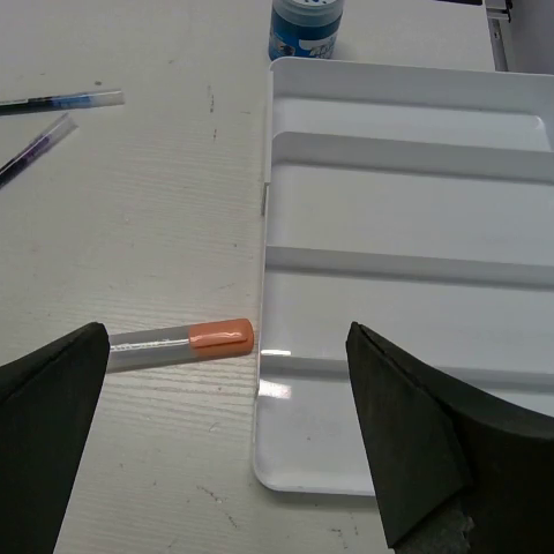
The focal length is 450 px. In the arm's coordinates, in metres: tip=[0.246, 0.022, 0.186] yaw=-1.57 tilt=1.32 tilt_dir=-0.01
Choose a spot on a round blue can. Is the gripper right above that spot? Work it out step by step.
Round blue can: at (306, 25)
Going straight down, the gripper lands at: (231, 416)
Error right in the image: about 0.060 m
Error up in the image: about 0.326 m
Image right, in the arm's axes = (cos(yaw), sin(yaw)) = (cos(-1.57), sin(-1.57)) = (0.001, -1.000)
Image up, in the arm's axes = (-sin(yaw), cos(yaw)) = (1.000, 0.001)
Move = error right * image right + error up * image up = 0.060 * (0.001, -1.000) + 0.326 * (1.000, 0.001) = (0.326, -0.060) m
Target = tip + move = (0.246, 0.022) + (0.326, -0.060) = (0.572, -0.038) m
Length of the move = sqrt(0.326^2 + (-0.060)^2) = 0.331 m
Lined up (within 0.02 m)? 0.331 >= 0.02, so no
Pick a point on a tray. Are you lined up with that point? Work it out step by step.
Tray: at (472, 253)
Going straight down, the gripper lands at: (231, 416)
Error right in the image: about 0.193 m
Error up in the image: about 0.130 m
Image right, in the arm's axes = (cos(yaw), sin(yaw)) = (cos(-1.57), sin(-1.57)) = (0.001, -1.000)
Image up, in the arm's axes = (-sin(yaw), cos(yaw)) = (1.000, 0.001)
Move = error right * image right + error up * image up = 0.193 * (0.001, -1.000) + 0.130 * (1.000, 0.001) = (0.130, -0.193) m
Target = tip + move = (0.246, 0.022) + (0.130, -0.193) = (0.376, -0.171) m
Length of the move = sqrt(0.130^2 + (-0.193)^2) = 0.233 m
Lined up (within 0.02 m)? 0.233 >= 0.02, so no
